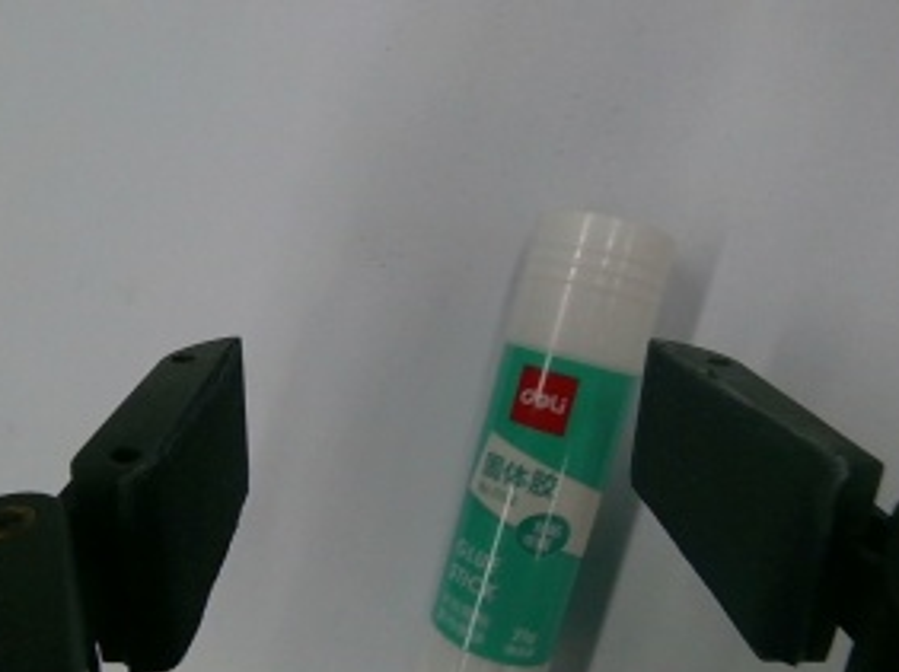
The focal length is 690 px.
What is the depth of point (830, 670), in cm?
12.5
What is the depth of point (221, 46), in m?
0.185
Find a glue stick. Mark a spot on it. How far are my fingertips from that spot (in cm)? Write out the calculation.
Where the fingertips would meet: at (460, 394), depth ~ 11.2 cm
Glue stick: at (597, 259), depth ~ 11.9 cm
Ahead = object depth - fingertip depth = 11.9 - 11.2 = 0.7 cm
Right of the fingertips ~ 2.4 cm
Down from the fingertips ~ -2.3 cm
Total distance = sqrt(ahead**2 + right**2 + down**2) = sqrt(0.7**2 + 2.4**2 + (-2.3)**2) = 3.4 cm
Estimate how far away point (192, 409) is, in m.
0.084
